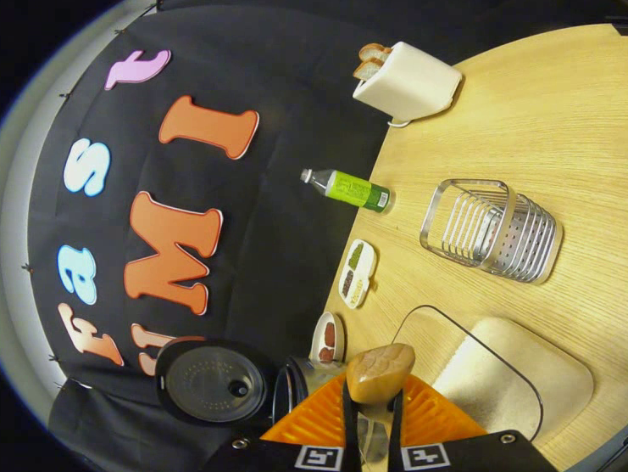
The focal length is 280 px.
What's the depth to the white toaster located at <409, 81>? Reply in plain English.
I'd estimate 38.0 centimeters.
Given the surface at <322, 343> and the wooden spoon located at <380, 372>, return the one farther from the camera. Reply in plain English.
The surface at <322, 343> is deeper.
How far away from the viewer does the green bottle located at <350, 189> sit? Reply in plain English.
Close to 54.0 centimeters.
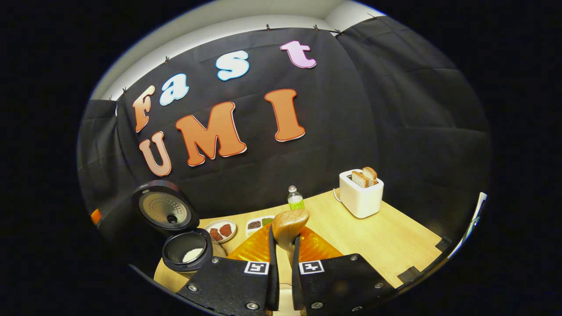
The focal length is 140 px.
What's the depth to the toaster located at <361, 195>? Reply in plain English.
I'd estimate 42.7 centimeters.
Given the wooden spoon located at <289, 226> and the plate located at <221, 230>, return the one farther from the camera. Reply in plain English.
The plate is deeper.
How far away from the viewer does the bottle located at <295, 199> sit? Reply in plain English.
Close to 52.3 centimeters.
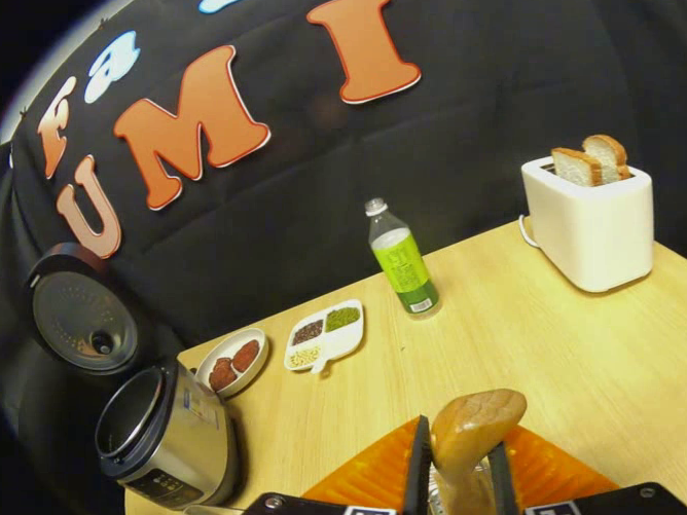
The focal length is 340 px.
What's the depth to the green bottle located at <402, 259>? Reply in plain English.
I'd estimate 44.6 centimeters.
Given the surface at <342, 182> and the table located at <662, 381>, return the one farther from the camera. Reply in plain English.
The surface at <342, 182> is deeper.
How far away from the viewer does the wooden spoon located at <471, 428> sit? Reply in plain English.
Close to 9.7 centimeters.
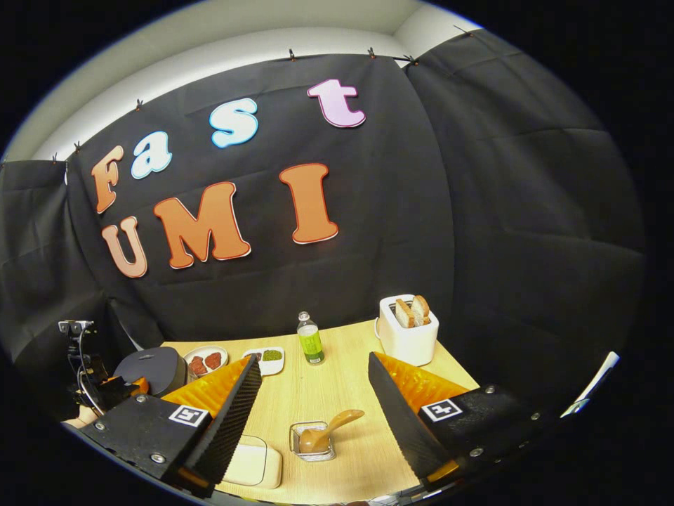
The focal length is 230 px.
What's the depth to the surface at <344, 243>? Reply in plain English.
I'd estimate 81.6 centimeters.
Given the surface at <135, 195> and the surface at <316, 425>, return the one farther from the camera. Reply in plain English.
The surface at <135, 195> is deeper.
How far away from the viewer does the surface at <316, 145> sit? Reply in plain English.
Close to 72.4 centimeters.
